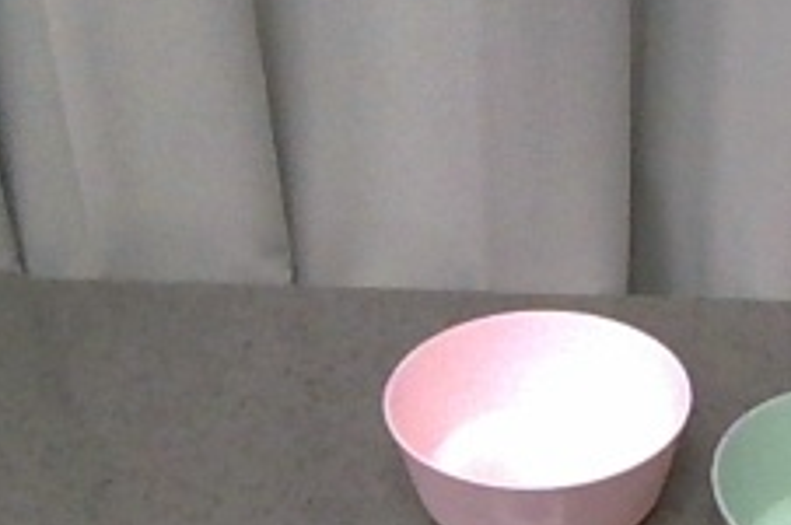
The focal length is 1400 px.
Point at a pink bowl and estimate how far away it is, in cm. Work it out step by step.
Location: (530, 418)
Opposite edges: (393, 435), (677, 435)
Size in the image = 677 − 393 = 284 px
Physical size ≈ 11.2 cm
Depth = focal length × physical size ÷ size in the image = 1400 × 11.2 ÷ 284 = 55.2 cm
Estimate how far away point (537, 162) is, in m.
0.67
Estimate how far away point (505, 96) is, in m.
0.65
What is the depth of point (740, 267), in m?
0.71
